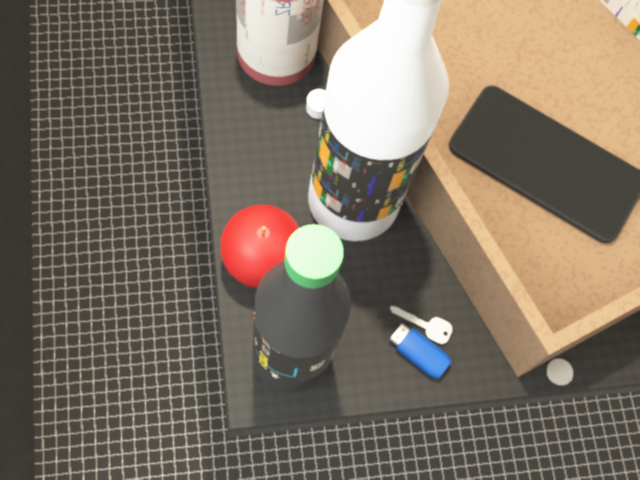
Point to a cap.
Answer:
(316, 103)

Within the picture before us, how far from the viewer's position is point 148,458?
4.581ft

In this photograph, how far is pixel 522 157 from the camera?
74.0cm

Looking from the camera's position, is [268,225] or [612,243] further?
[612,243]

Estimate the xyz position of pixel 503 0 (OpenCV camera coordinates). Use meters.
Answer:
(0.168, -0.220, 0.805)

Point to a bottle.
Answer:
[300, 311]

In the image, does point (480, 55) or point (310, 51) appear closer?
point (310, 51)

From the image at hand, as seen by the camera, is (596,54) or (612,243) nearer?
(612,243)

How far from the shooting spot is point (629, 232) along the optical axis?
0.732 metres

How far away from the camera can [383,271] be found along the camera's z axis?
2.313 ft

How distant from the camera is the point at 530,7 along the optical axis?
31.68 inches

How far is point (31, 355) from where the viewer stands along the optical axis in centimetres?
142.4

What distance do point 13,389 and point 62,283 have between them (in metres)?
0.249

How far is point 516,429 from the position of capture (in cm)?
146.2

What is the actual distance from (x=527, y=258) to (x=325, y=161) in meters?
0.204

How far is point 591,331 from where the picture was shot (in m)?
0.622

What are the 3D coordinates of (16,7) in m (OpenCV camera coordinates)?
(-0.534, -0.409, 1.545)

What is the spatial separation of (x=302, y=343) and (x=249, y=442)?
36.68 inches

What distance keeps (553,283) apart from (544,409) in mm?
829
